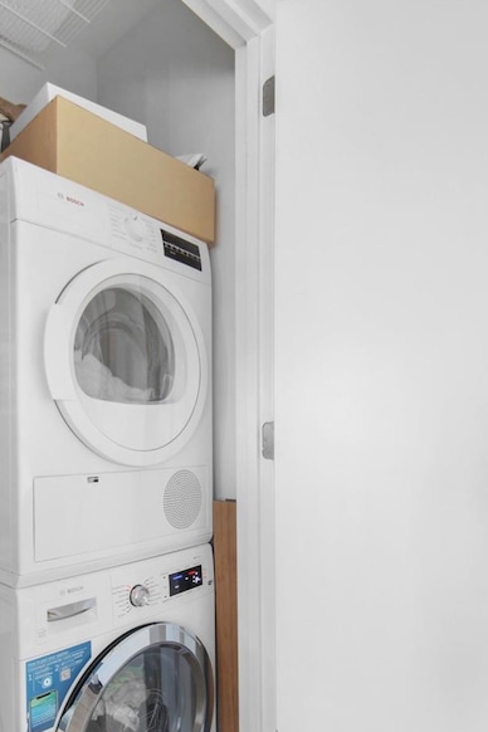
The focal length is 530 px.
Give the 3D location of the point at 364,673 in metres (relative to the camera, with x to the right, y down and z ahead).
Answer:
(0.28, 0.73, 1.19)

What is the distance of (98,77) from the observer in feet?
7.70

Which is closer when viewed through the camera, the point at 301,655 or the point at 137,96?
the point at 301,655

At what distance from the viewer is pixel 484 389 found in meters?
1.19

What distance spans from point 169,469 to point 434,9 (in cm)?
122

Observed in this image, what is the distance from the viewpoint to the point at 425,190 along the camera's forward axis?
1.30m

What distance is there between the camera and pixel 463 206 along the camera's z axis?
1257 millimetres

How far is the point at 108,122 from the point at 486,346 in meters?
1.07

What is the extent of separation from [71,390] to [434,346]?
0.81 m

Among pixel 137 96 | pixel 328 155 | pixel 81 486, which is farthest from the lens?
pixel 137 96

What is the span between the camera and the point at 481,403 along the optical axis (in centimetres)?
119

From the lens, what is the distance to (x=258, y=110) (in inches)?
62.7

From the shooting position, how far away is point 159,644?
1.29 m

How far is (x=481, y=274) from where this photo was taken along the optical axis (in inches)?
48.1

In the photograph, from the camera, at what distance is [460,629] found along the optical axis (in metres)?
1.14

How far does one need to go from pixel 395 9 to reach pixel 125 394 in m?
1.08

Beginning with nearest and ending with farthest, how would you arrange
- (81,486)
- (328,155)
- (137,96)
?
1. (81,486)
2. (328,155)
3. (137,96)

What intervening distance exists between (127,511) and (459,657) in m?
0.83

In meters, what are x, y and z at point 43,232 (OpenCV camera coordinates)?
(-0.45, -0.29, 1.20)

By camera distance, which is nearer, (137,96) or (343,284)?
(343,284)

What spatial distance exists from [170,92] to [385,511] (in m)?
1.58

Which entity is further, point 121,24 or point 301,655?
point 121,24

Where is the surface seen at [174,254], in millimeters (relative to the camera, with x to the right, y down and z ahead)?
(-203, -301, 1553)
